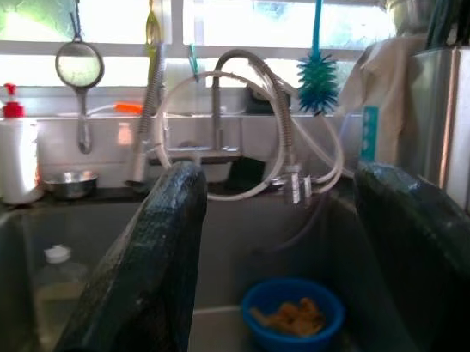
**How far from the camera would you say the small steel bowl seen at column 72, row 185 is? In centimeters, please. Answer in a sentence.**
From the viewpoint of this photo, the small steel bowl seen at column 72, row 185 is 55.3 centimeters away.

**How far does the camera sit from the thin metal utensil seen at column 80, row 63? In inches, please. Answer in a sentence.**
The thin metal utensil seen at column 80, row 63 is at a depth of 23.1 inches.

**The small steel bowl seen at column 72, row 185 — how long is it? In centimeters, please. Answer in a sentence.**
The real-world length of the small steel bowl seen at column 72, row 185 comes to approximately 7.8 centimeters.

